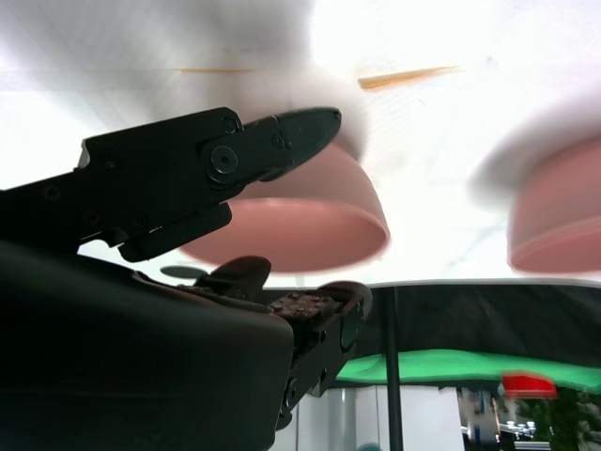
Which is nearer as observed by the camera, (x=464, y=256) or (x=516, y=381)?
(x=464, y=256)

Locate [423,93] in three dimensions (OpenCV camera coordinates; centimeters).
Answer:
(6.0, -6.7, 18.4)

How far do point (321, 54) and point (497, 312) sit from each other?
0.82 meters

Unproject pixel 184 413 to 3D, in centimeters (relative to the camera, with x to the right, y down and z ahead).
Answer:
(-2.2, 3.4, 6.7)

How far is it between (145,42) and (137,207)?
112 millimetres

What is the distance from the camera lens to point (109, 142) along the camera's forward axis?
0.07 m

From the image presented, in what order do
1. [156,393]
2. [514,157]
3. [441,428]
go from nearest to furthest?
1. [156,393]
2. [514,157]
3. [441,428]

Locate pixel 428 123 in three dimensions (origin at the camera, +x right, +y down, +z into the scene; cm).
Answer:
(7.0, -5.8, 20.5)

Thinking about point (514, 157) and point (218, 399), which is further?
point (514, 157)

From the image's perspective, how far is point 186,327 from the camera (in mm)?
66

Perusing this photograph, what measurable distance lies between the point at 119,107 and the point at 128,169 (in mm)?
142

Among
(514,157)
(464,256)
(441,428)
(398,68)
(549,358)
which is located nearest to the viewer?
(398,68)

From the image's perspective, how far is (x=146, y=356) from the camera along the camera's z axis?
0.06 m

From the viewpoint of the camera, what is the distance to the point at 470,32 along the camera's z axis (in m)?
0.15

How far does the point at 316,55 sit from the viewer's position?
163 mm

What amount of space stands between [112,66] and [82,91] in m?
0.03

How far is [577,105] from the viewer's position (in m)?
0.19

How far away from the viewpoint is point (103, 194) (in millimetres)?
74

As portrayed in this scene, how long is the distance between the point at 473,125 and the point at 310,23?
112 mm

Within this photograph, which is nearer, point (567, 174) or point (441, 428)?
point (567, 174)

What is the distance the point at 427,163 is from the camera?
24.2cm

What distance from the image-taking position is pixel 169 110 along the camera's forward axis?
196mm

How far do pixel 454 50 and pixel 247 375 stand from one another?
15.7 cm
